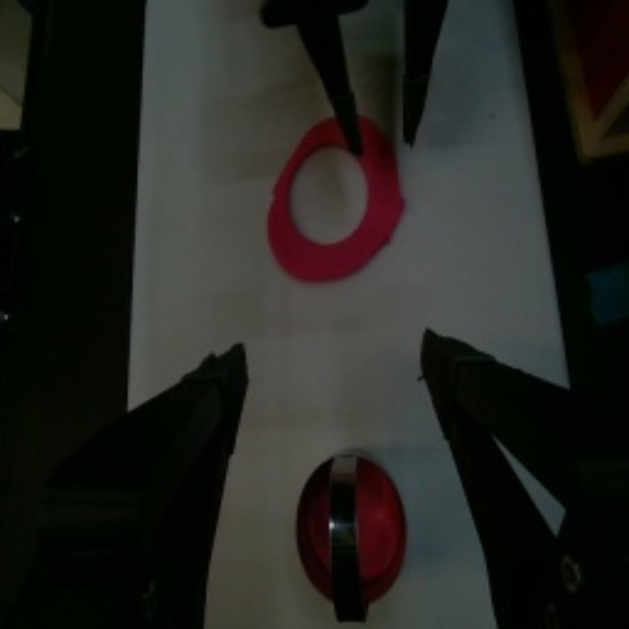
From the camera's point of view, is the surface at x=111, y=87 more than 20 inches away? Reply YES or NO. NO
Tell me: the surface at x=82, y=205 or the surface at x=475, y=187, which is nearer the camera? the surface at x=475, y=187
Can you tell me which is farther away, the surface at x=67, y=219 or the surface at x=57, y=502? the surface at x=67, y=219
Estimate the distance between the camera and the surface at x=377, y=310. 8.9 inches
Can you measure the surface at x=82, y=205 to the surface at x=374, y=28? 8.8 inches
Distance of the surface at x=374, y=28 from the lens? 10.0 inches
